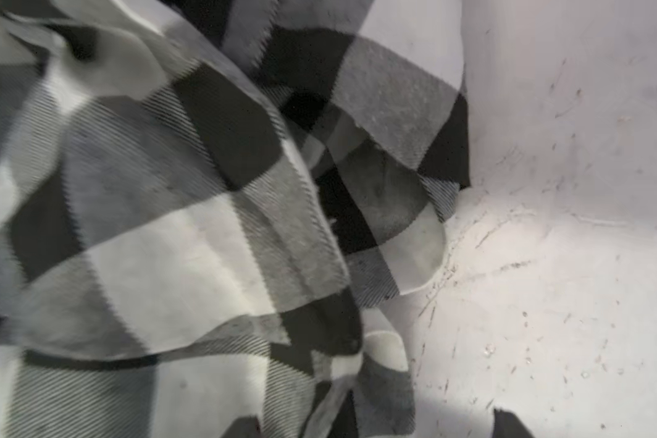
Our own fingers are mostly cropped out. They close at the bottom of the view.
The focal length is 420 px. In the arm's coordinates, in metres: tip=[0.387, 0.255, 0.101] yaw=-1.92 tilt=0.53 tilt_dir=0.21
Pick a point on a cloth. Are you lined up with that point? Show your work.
Cloth: pixel (128, 157)
Where the gripper would land: (425, 324)
Error right in the picture ≈ -0.066 m
Error up in the picture ≈ 0.060 m
Picture right, in the arm's axes = (cos(yaw), sin(yaw)) = (cos(-1.92), sin(-1.92)) = (-0.342, -0.940)
Picture up, in the arm's axes = (-sin(yaw), cos(yaw)) = (0.940, -0.342)
Move = error right × picture right + error up × picture up = -0.066 × (-0.342, -0.940) + 0.060 × (0.940, -0.342) = (0.079, 0.042) m
Target = tip + move = (0.387, 0.255) + (0.079, 0.042) = (0.466, 0.297) m
Distance to move = √(0.079² + 0.042²) = 0.089 m
Lined up (within 0.02 m)? 0.089 ≥ 0.02, so no
